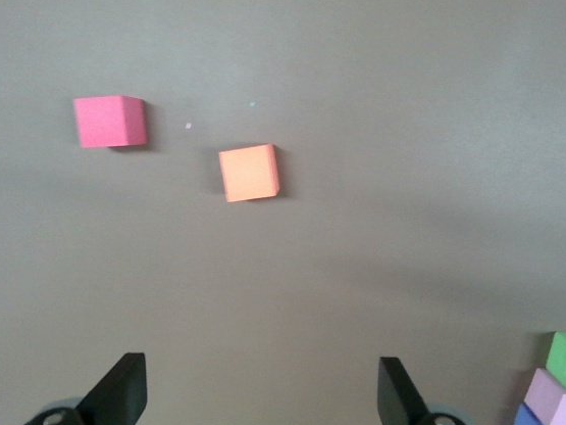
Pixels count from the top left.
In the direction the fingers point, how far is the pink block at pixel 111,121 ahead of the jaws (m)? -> Around 0.333 m
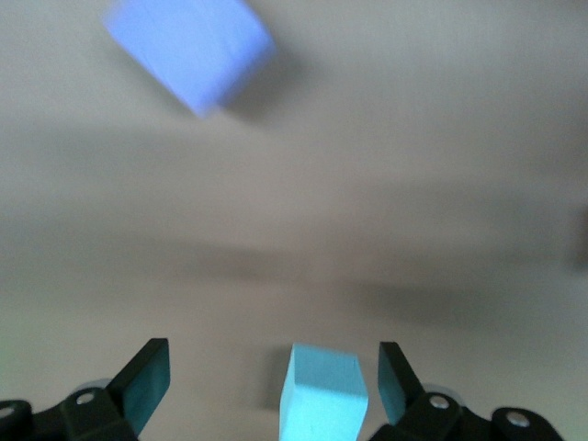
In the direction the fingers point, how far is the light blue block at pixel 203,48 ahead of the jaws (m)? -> Around 0.029 m
